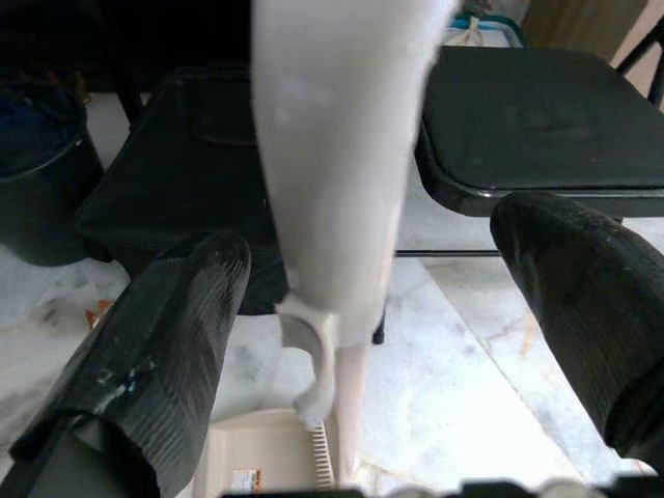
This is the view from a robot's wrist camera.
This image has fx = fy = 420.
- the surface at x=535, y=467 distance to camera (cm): 69.3
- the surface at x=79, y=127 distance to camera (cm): 77.5
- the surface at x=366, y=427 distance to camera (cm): 71.0
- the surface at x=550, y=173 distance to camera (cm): 51.1
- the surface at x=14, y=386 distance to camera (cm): 73.2
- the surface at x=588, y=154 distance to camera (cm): 54.5
